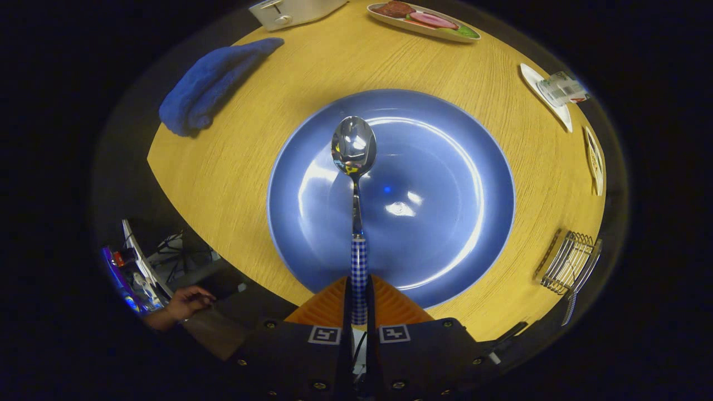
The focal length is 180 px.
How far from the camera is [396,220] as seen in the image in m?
0.149

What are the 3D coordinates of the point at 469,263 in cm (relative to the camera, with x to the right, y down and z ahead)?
(10.0, 5.8, 13.9)

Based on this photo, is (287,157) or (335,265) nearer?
(287,157)

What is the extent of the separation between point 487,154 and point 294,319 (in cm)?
19.7

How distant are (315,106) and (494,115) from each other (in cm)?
19.6

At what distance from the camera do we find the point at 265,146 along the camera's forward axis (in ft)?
0.505

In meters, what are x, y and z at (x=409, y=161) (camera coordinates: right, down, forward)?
(0.040, -0.044, 0.143)

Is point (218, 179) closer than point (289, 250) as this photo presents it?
No

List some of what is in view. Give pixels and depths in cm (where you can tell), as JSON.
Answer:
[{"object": "silver wire cutlery holder", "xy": [569, 262]}, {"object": "round glossy blue plate", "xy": [446, 167], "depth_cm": 14.2}, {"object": "round wooden tabletop", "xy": [234, 177], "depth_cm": 15.9}, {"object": "polished steel spoon", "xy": [355, 184], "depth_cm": 13.5}, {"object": "rolled blue towel", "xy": [214, 81]}]

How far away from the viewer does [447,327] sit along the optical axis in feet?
0.192

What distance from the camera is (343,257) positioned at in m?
0.150

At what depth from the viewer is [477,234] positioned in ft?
0.468

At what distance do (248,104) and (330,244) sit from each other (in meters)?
0.205

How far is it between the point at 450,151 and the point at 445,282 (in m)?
0.135

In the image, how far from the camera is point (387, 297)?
0.103 metres

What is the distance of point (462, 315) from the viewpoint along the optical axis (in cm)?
16.7

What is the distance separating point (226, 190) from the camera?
0.161 m

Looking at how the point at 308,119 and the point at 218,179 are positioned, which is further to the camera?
the point at 218,179
